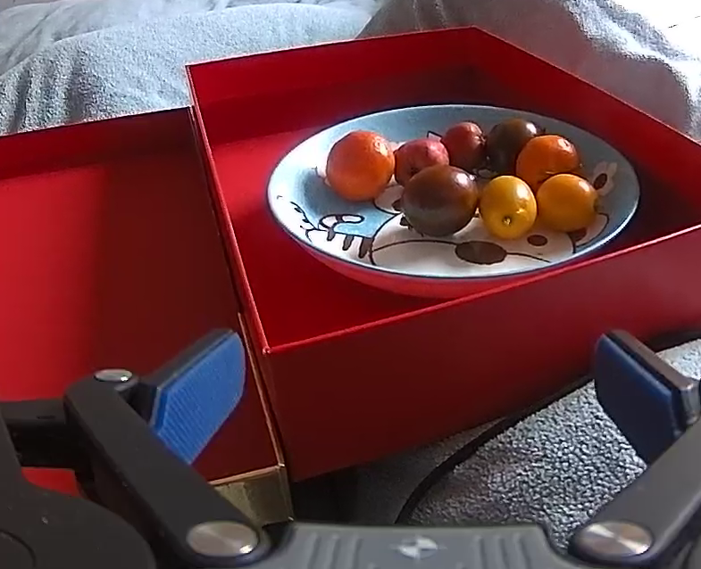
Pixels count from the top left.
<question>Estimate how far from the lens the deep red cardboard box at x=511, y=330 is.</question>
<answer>0.233 m</answer>
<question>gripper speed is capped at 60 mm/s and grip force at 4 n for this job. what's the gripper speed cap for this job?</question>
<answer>60 mm/s</answer>
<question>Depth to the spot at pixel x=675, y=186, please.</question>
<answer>0.328 m</answer>
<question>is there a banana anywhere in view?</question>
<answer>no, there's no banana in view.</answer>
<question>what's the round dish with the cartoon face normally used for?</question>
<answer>serving or holding food</answer>
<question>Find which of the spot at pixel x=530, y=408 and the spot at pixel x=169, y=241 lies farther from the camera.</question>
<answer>the spot at pixel x=169, y=241</answer>
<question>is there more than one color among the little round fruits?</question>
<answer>yes, they come in several different colors.</answer>
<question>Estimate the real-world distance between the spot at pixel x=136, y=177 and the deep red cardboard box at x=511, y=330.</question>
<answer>0.306 m</answer>
